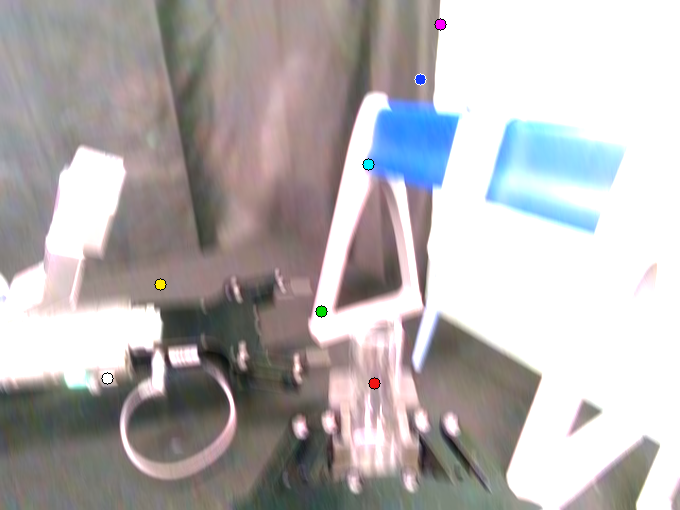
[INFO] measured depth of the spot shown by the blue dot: 80.5 cm.
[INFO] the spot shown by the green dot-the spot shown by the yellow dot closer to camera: The spot shown by the green dot.
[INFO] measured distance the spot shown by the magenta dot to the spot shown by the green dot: 61.6 cm.
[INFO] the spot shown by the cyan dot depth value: 45.2 cm.
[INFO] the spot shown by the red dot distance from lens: 14.2 cm.
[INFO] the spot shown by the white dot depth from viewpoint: 31.5 cm.
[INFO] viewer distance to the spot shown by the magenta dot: 79.0 cm.
